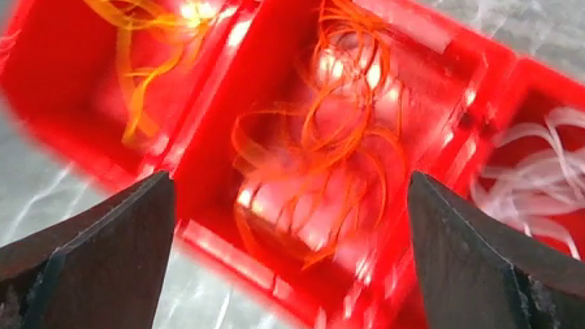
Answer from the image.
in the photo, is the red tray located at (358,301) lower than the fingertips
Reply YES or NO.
YES.
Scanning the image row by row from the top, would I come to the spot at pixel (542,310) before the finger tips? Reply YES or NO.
NO.
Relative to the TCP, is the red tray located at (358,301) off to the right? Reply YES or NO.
YES.
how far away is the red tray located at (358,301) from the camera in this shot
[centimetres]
Approximately 22.9 cm.
